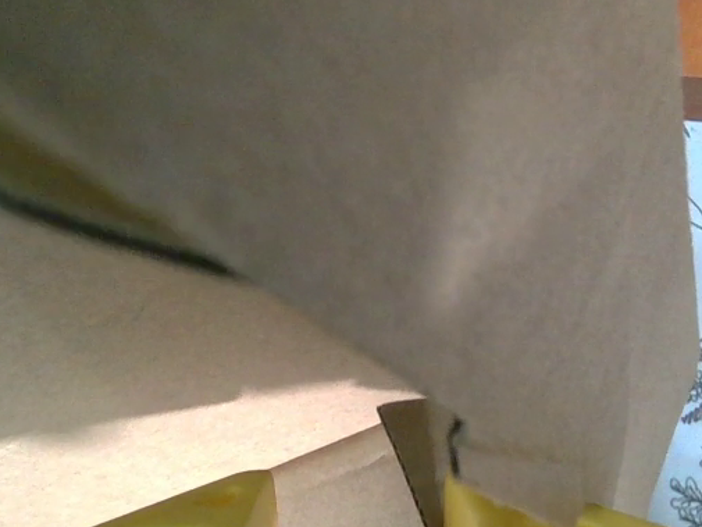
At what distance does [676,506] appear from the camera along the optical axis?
10.5cm

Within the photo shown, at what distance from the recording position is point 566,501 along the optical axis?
0.074m

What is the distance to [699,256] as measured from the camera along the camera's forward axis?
114 mm

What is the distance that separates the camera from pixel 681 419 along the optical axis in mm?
108

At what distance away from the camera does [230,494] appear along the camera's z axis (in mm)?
79

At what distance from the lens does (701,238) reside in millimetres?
114

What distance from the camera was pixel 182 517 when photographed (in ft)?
0.235
